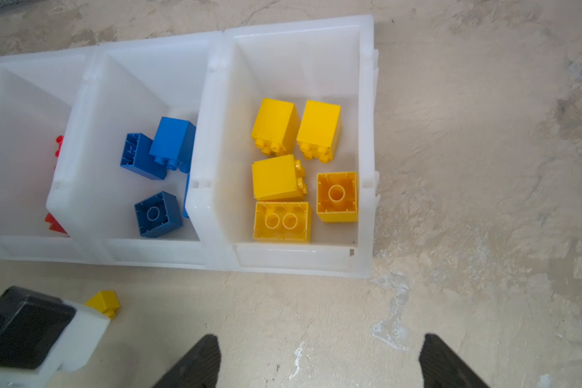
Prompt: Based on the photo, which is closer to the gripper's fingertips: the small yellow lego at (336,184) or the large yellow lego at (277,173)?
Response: The small yellow lego

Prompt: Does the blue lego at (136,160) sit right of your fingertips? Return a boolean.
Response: False

